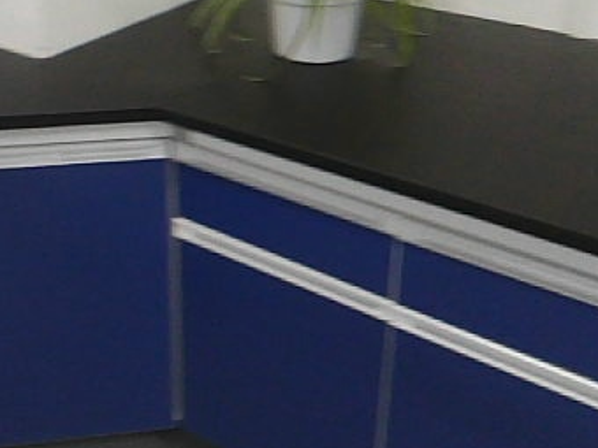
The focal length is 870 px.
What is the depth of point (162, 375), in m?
1.60
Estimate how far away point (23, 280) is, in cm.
146.8
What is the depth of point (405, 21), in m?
1.56
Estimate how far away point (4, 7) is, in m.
1.53
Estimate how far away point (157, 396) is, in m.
1.62
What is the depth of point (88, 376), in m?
1.58
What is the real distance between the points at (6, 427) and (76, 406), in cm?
13.5
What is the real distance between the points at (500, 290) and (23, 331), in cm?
81.0
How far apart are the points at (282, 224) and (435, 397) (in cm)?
33.6
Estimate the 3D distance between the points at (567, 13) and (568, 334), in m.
0.78
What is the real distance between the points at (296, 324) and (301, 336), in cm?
2.3
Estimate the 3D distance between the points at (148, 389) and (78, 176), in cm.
45.8
